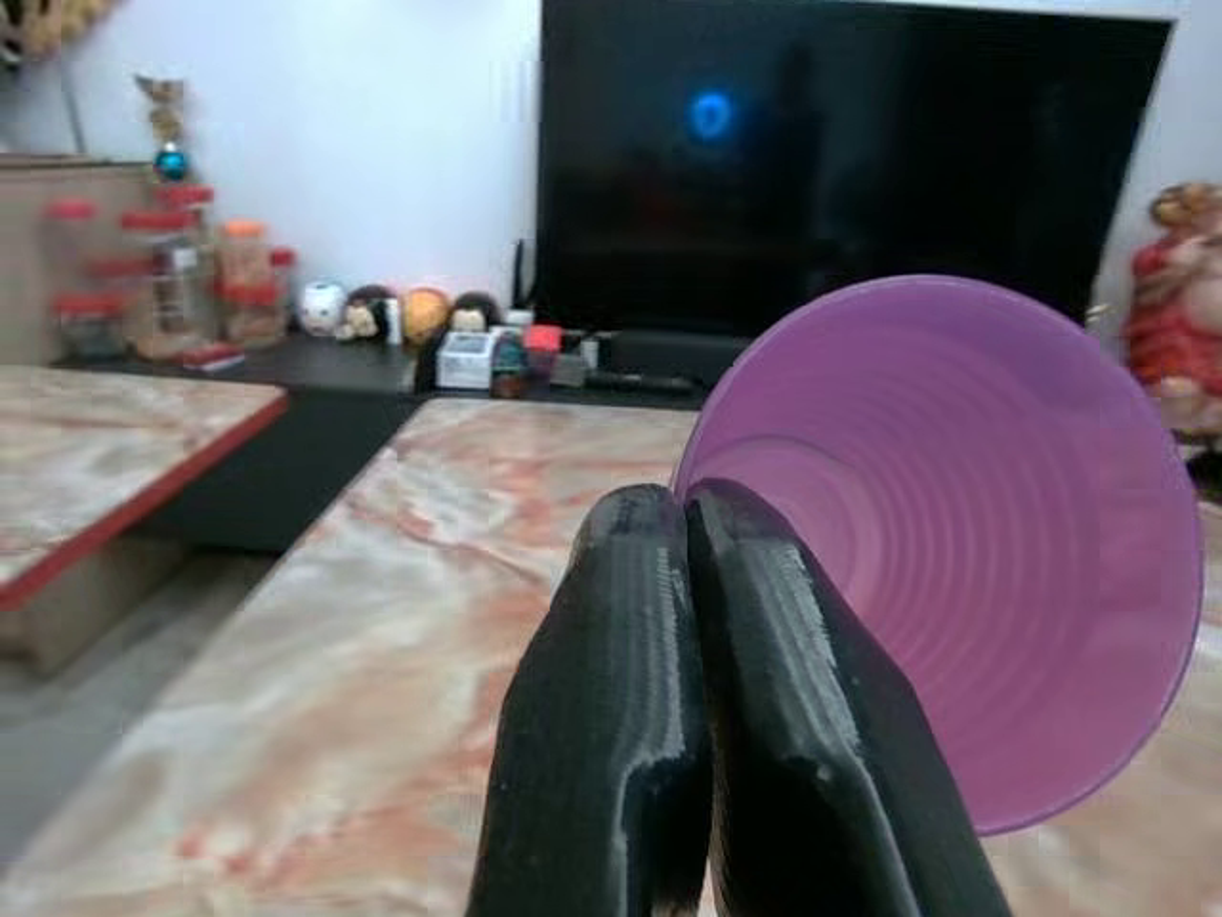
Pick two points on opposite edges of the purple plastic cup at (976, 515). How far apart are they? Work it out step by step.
Actual size ≈ 7.4 cm
Edges: (796, 312), (1158, 720)
Size in the image = √((1158 − 796)² + (720 − 312)²) = 545 px
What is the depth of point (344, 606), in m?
0.461
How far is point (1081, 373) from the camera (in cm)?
12.0
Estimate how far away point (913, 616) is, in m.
0.150
